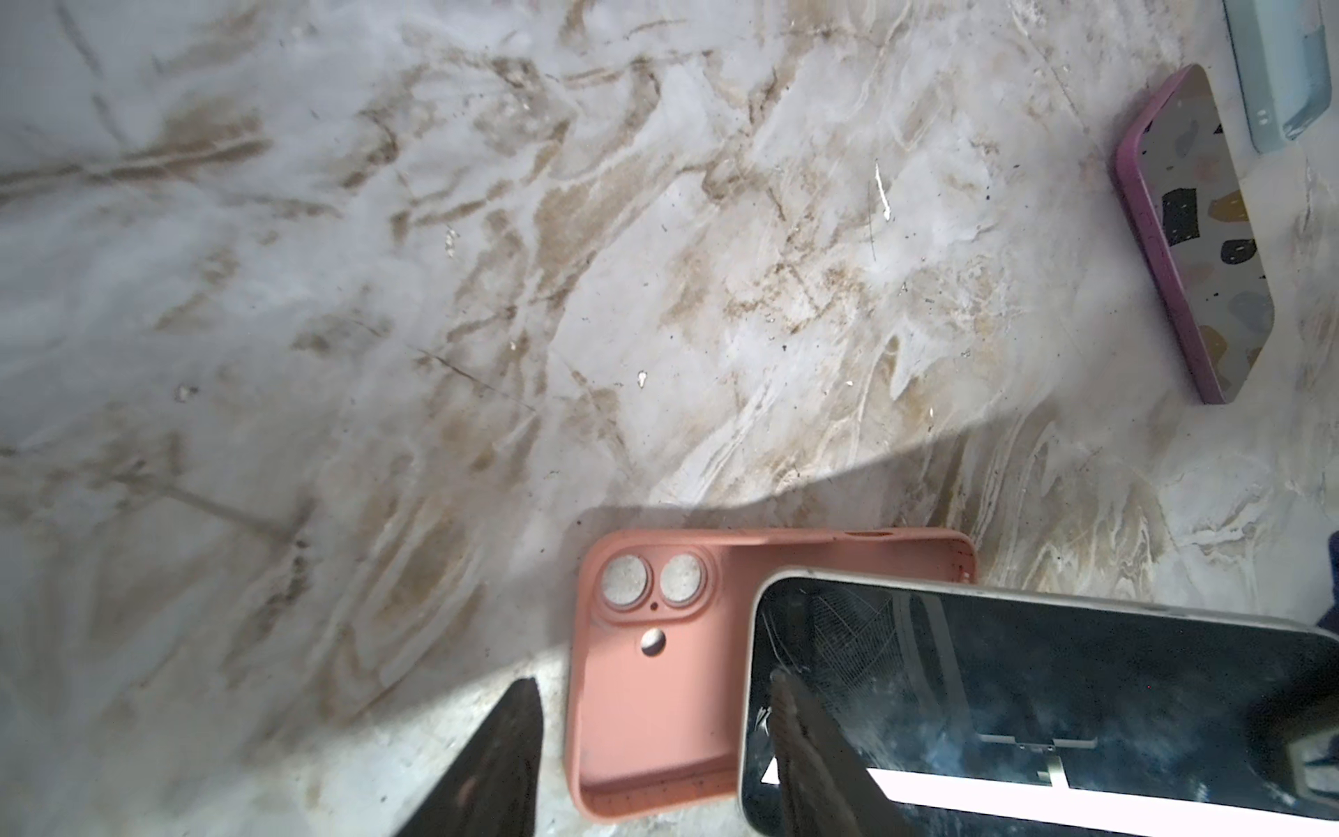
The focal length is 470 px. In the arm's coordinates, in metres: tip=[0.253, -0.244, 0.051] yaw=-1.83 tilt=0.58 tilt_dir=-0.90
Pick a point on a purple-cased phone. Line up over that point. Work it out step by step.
Purple-cased phone: at (1195, 239)
Going straight down, the gripper lands at: (600, 630)
Gap right in the picture ≈ 0.280 m
Gap up in the picture ≈ 0.137 m
Picture right, in the arm's axes = (cos(yaw), sin(yaw)) = (cos(-1.83), sin(-1.83)) = (-0.256, -0.967)
Picture up, in the arm's axes = (-sin(yaw), cos(yaw)) = (0.967, -0.256)
Move = gap right · picture right + gap up · picture up = 0.280 · (-0.256, -0.967) + 0.137 · (0.967, -0.256) = (0.061, -0.306) m
New position = tip + move = (0.253, -0.244) + (0.061, -0.306) = (0.314, -0.550) m
Distance to move = √(0.061² + (-0.306)²) = 0.312 m
Already lined up (within 0.02 m)? 0.312 ≥ 0.02, so no
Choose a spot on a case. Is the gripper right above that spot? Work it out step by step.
Case: at (652, 724)
Going straight down, the gripper lands at: (600, 630)
Gap right in the picture ≈ 0.016 m
Gap up in the picture ≈ -0.029 m
Picture right, in the arm's axes = (cos(yaw), sin(yaw)) = (cos(-1.83), sin(-1.83)) = (-0.256, -0.967)
Picture up, in the arm's axes = (-sin(yaw), cos(yaw)) = (0.967, -0.256)
Move = gap right · picture right + gap up · picture up = 0.016 · (-0.256, -0.967) + (-0.029) · (0.967, -0.256) = (-0.032, -0.008) m
New position = tip + move = (0.253, -0.244) + (-0.032, -0.008) = (0.221, -0.252) m
Distance to move = √((-0.032)² + (-0.008)²) = 0.033 m
Lined up (within 0.02 m)? 0.033 ≥ 0.02, so no
